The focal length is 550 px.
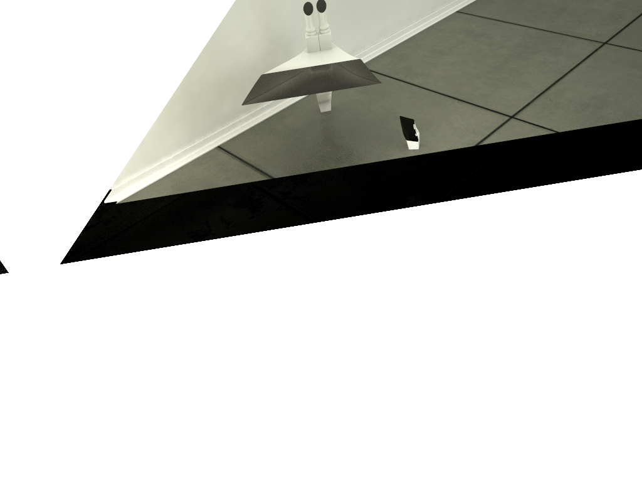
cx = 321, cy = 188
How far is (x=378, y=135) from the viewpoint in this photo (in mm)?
1591

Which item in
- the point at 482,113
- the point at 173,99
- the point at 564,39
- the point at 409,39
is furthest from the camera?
the point at 409,39

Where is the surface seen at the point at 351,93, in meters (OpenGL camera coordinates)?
(0.10, 0.31, -1.81)

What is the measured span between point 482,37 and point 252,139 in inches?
38.0

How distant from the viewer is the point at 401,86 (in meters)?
1.81

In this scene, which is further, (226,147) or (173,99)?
(226,147)

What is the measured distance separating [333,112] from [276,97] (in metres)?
0.26

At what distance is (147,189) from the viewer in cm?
152

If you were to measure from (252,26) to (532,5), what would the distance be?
48.3 inches

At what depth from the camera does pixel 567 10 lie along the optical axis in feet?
6.97

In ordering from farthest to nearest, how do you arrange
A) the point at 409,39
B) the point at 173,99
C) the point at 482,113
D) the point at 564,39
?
the point at 409,39
the point at 564,39
the point at 482,113
the point at 173,99

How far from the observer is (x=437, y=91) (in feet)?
5.74

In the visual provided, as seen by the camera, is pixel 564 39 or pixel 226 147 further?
pixel 564 39

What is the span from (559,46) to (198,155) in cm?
127

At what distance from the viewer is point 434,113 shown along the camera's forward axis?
5.42 feet

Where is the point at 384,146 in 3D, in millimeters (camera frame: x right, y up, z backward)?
(178, 117, -1546)

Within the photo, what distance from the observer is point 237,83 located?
1.65m

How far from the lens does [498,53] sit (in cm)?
191

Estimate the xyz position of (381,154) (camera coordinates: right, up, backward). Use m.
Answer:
(0.17, 0.09, -1.52)

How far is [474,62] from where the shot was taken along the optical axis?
1878 mm

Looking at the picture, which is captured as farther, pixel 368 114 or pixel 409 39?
pixel 409 39

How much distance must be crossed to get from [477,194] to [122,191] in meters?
0.96

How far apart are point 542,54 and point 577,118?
0.41 metres
